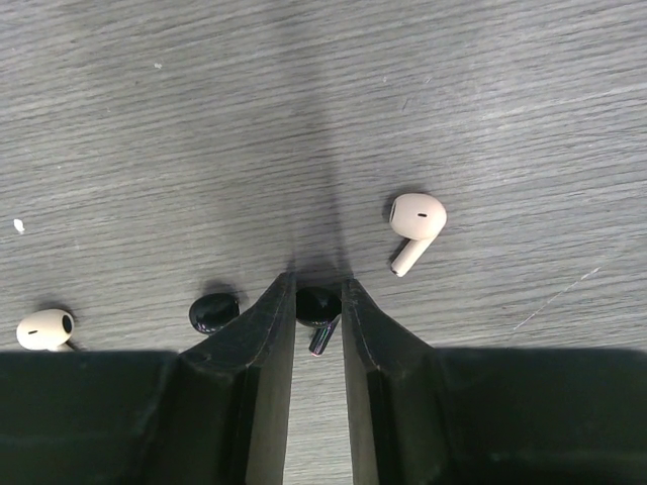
[request] Is distance camera to the spot at pixel (263, 359) smaller than 8 inches?
[reply] Yep.
[request] Compute the depth of the spot at pixel (482, 441) in camera coordinates.
[reply] 1.3 inches.
[request] What's the distance between the spot at pixel (246, 217) and the spot at pixel (472, 150)?
[reply] 3.1 inches.
[request] please estimate depth for the spot at pixel (102, 67)
[reply] 4.8 inches.
[request] the depth at the spot at pixel (472, 150)?
[reply] 5.1 inches.
